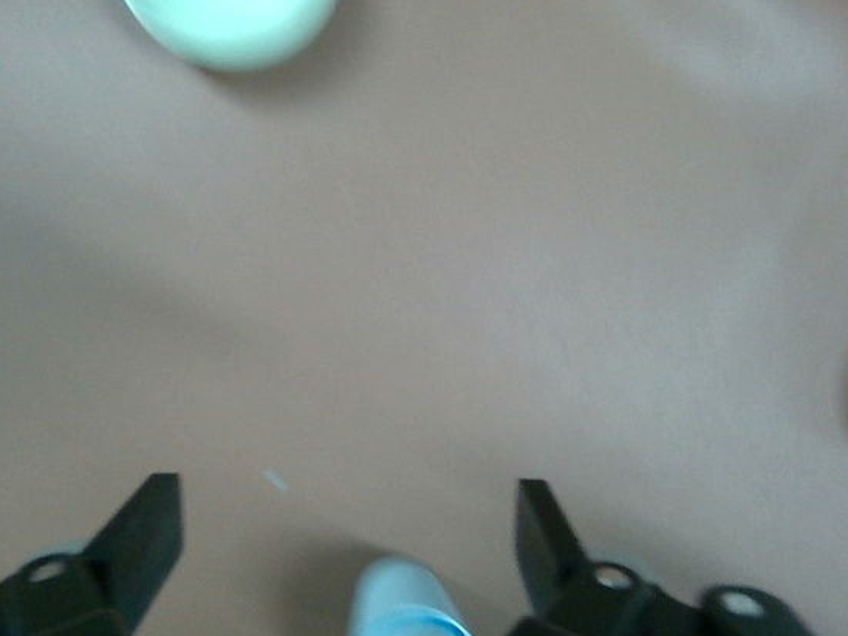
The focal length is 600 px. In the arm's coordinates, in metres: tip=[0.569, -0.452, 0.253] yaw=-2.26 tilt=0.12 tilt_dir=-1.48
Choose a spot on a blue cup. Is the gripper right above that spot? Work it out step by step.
Blue cup: pixel (404, 612)
Where the gripper would land: (343, 375)
Error right in the image ≈ 0.032 m
Error up in the image ≈ -0.124 m
Image right, in the arm's axes = (cos(yaw), sin(yaw)) = (cos(-2.26), sin(-2.26)) = (-0.636, -0.772)
Image up, in the arm's axes = (-sin(yaw), cos(yaw)) = (0.772, -0.636)
Move = error right * image right + error up * image up = 0.032 * (-0.636, -0.772) + (-0.124) * (0.772, -0.636) = (-0.116, 0.054) m
New position = tip + move = (0.569, -0.452) + (-0.116, 0.054) = (0.453, -0.398) m
Distance to move = sqrt((-0.116)^2 + 0.054^2) = 0.128 m
Lined up (within 0.02 m)? 0.128 >= 0.02, so no
